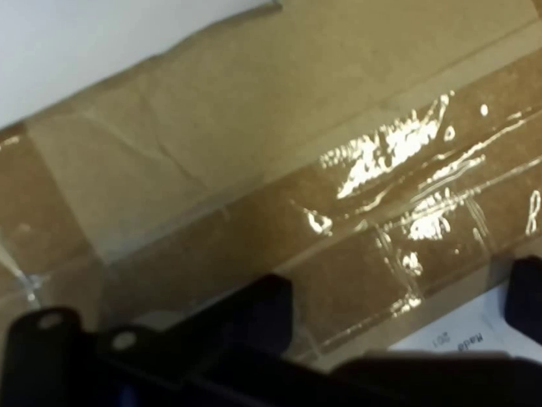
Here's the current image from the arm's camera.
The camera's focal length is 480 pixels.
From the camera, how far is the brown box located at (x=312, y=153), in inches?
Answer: 5.6 inches.
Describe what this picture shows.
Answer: A close-up view of a brown, taped surface with white paper at the top left, a printed label at the lower right, and dark gripper parts along the bottom.
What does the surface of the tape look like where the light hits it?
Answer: It is shiny and wrinkled, with bright reflections along the creases.
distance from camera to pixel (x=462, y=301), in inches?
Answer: 6.0 inches.
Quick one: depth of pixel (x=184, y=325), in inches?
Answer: 4.4 inches.
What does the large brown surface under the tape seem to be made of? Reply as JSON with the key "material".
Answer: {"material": "cardboard"}
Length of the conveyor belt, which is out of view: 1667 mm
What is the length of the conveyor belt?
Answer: 1667 mm
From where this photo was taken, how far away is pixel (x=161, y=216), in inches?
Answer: 5.5 inches.
